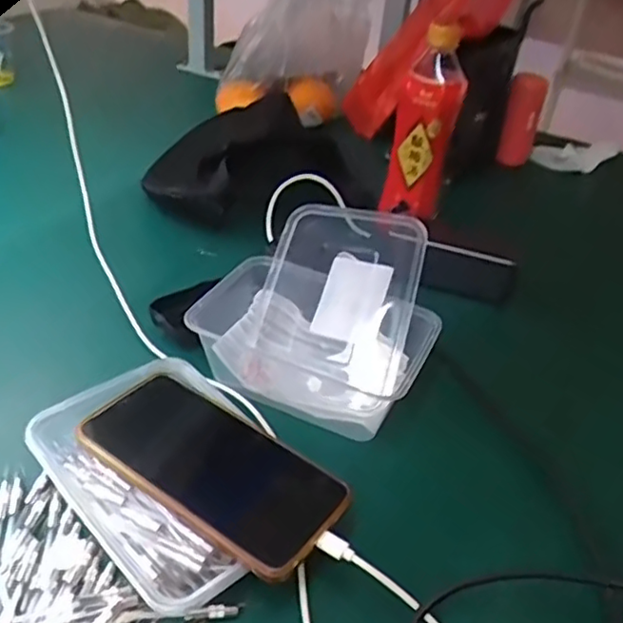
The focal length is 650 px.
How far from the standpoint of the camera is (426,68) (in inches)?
27.34

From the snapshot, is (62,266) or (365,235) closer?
(365,235)

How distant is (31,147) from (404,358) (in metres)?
0.562

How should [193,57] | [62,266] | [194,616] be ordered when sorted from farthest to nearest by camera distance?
[193,57] > [62,266] > [194,616]

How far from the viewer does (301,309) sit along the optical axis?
1.815 feet

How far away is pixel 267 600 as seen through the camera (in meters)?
0.364

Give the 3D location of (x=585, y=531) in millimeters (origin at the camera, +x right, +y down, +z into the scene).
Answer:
(255, 204, 589)

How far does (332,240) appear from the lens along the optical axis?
1.804 feet

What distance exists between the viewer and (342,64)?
3.147ft

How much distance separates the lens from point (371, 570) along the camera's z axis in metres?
0.349

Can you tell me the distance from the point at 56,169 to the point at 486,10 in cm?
61.4

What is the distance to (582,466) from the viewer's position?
61.7 centimetres

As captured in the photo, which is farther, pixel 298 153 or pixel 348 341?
pixel 298 153

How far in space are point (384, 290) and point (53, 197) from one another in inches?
15.25

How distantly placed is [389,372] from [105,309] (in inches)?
9.74

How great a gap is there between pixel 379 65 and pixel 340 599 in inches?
30.18

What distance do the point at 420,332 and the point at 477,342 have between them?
0.260 metres

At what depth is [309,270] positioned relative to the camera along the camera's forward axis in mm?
551

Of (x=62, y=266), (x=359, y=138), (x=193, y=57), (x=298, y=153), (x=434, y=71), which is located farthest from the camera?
(x=193, y=57)

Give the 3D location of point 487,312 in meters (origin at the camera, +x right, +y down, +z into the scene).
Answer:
(0.186, 0.001, 0.680)

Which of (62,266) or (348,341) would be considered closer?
(348,341)

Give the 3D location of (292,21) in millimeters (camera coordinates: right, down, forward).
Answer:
(-24, -383, 873)

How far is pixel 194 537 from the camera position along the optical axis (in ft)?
1.197
